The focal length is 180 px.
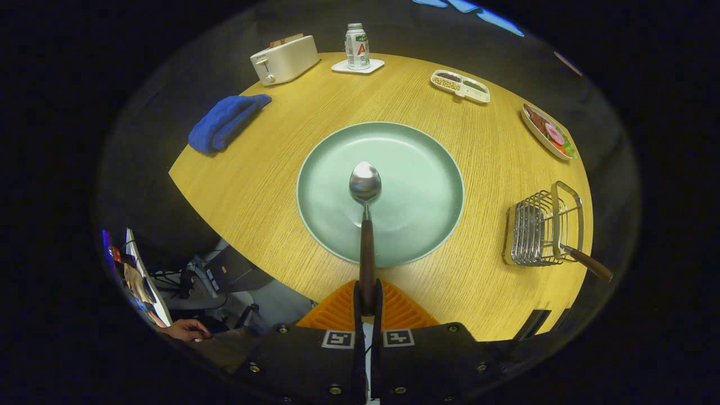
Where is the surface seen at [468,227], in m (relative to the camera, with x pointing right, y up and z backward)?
(0.139, -0.027, -0.217)

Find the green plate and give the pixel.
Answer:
(427, 169)

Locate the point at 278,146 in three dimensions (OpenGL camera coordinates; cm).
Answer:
(-15.1, 12.8, -28.4)

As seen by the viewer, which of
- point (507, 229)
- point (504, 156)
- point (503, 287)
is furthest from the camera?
point (504, 156)

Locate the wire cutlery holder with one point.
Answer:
[540, 228]

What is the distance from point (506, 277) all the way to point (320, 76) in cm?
65.7

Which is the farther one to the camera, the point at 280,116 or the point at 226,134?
the point at 280,116

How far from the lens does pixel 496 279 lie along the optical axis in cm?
18.7

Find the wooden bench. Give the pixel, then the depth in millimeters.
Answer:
(270,185), 257 millimeters

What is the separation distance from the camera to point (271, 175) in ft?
0.864

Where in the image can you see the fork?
(588, 263)

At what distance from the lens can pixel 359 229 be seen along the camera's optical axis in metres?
0.219

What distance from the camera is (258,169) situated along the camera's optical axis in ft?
0.887

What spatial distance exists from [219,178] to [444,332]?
0.409m

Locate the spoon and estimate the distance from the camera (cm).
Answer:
(365, 183), 22.2 cm

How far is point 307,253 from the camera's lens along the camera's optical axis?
0.221 metres

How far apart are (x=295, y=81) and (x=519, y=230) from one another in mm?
635

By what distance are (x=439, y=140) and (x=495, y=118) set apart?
199 mm

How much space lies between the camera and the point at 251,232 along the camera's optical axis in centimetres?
23.5

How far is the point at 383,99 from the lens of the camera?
12.36 inches

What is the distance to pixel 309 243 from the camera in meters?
0.225

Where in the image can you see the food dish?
[548,132]

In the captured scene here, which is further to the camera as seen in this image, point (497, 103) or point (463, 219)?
point (497, 103)
